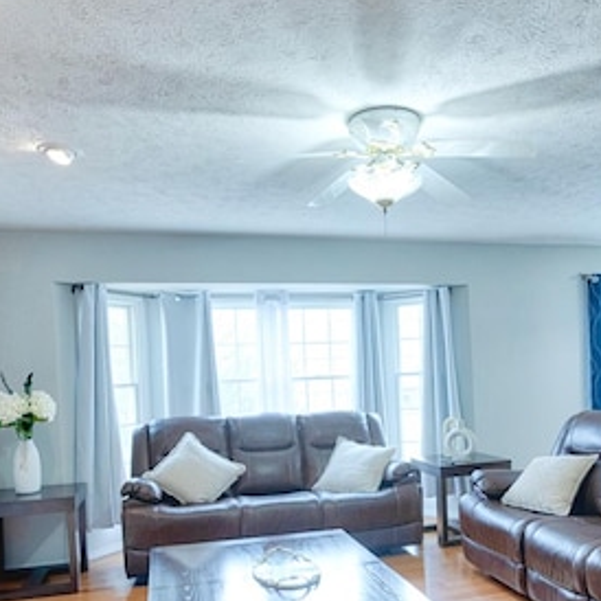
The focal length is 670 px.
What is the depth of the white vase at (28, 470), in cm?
416.4
